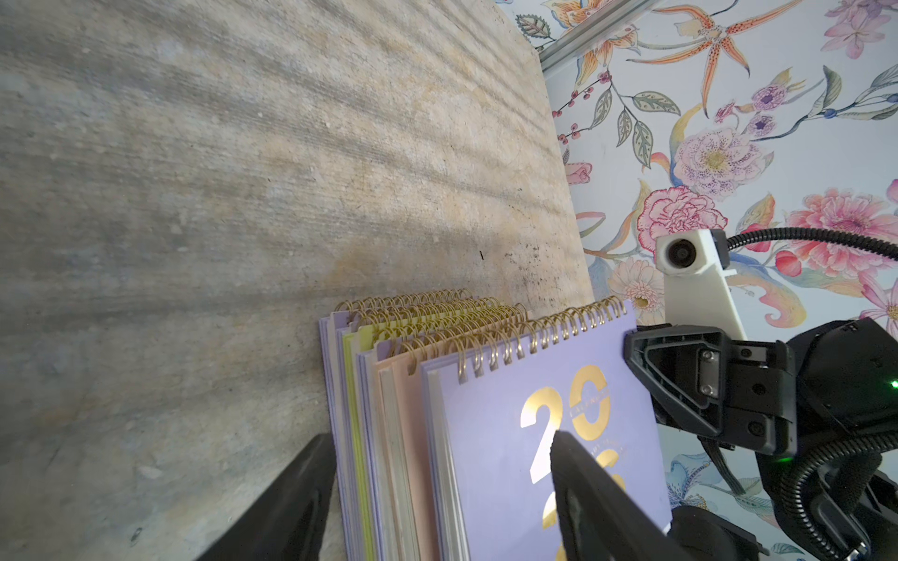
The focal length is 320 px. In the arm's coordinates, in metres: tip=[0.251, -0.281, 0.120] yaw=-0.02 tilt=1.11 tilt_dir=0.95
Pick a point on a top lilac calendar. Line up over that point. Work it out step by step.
Top lilac calendar: at (534, 388)
Where the gripper would land: (286, 430)
Gap right in the image ≈ 0.071 m
Gap up in the image ≈ 0.018 m
Image right, in the arm's axes = (cos(yaw), sin(yaw)) = (cos(-0.02), sin(-0.02)) = (1.000, -0.020)
Image up, in the arm's axes = (-sin(yaw), cos(yaw)) = (0.020, 1.000)
Move = gap right * image right + gap up * image up = 0.071 * (1.000, -0.020) + 0.018 * (0.020, 1.000) = (0.071, 0.017) m
Goal = tip + move = (0.251, -0.281) + (0.071, 0.017) = (0.322, -0.264) m
Distance to move = sqrt(0.071^2 + 0.017^2) = 0.073 m
Lined up to begin with (within 0.02 m)? 0.073 >= 0.02, so no
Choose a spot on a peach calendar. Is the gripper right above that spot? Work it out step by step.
Peach calendar: at (408, 413)
Where the gripper would land: (286, 430)
Gap right in the image ≈ 0.024 m
Gap up in the image ≈ 0.009 m
Image right, in the arm's axes = (cos(yaw), sin(yaw)) = (cos(-0.02), sin(-0.02)) = (1.000, -0.020)
Image up, in the arm's axes = (-sin(yaw), cos(yaw)) = (0.020, 1.000)
Move = gap right * image right + gap up * image up = 0.024 * (1.000, -0.020) + 0.009 * (0.020, 1.000) = (0.024, 0.009) m
Goal = tip + move = (0.251, -0.281) + (0.024, 0.009) = (0.275, -0.272) m
Distance to move = sqrt(0.024^2 + 0.009^2) = 0.026 m
Lined up (within 0.02 m)? 0.026 >= 0.02, so no
